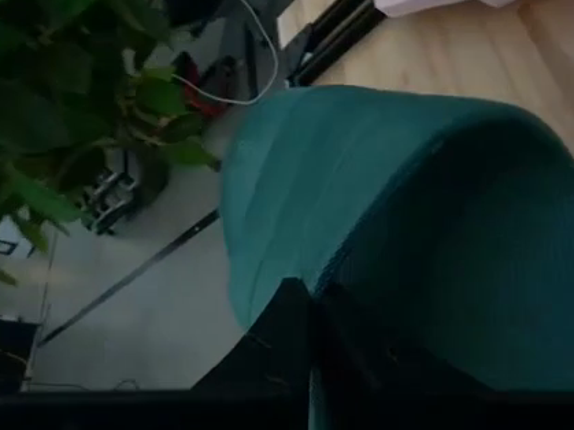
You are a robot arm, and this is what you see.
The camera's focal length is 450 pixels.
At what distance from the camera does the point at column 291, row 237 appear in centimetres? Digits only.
11
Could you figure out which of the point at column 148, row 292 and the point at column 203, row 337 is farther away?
point at column 148, row 292
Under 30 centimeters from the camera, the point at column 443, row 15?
no
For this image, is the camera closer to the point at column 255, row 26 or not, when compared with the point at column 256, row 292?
no
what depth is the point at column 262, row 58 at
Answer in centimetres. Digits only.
245
